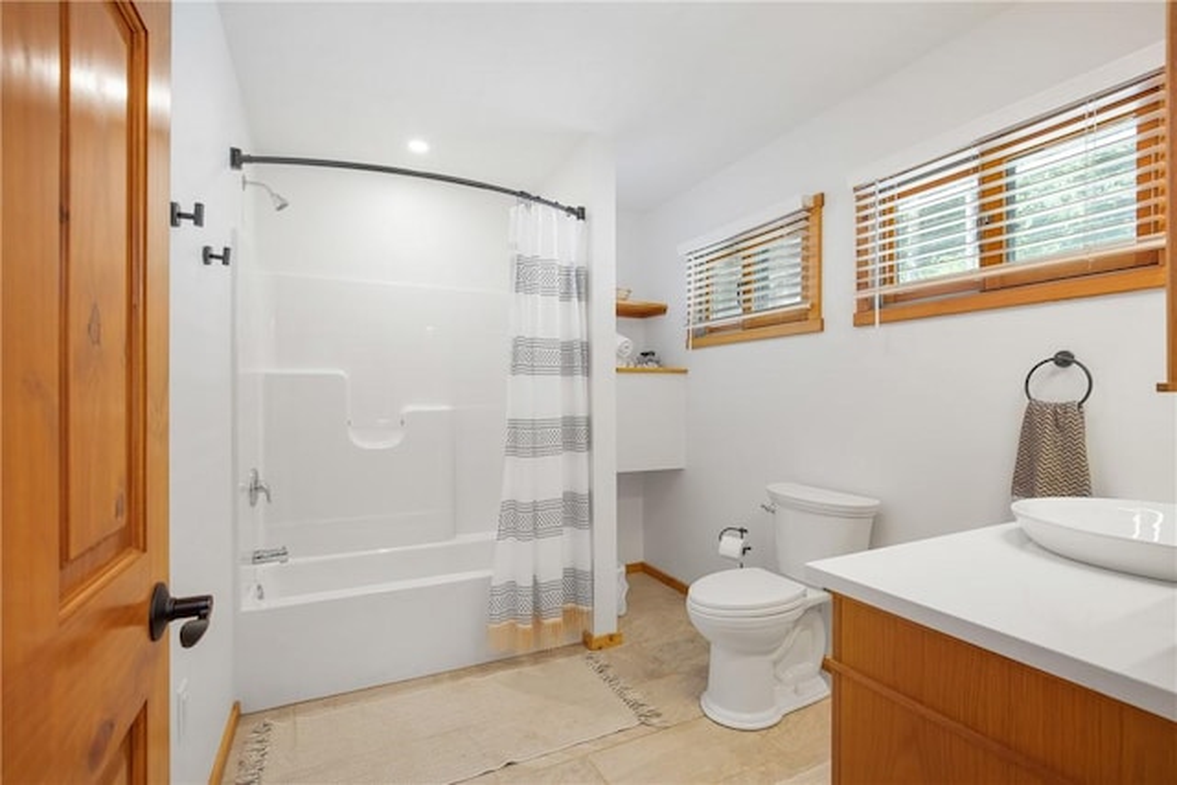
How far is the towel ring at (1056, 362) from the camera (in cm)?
156.5
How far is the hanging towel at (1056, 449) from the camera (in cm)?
151.9
